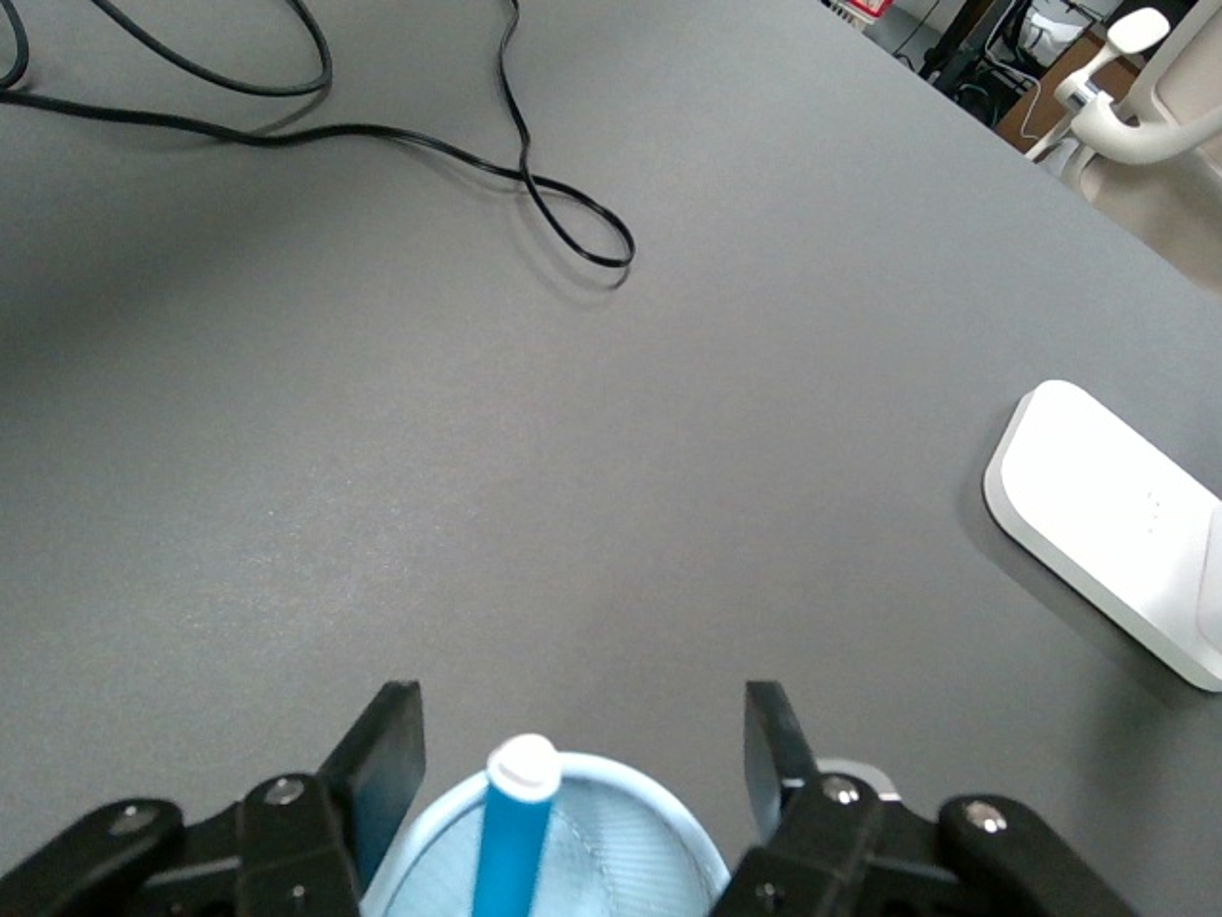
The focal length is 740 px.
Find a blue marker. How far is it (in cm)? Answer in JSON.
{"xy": [524, 768], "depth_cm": 15.2}
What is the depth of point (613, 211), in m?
0.405
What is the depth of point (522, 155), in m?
0.396
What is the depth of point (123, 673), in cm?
23.8
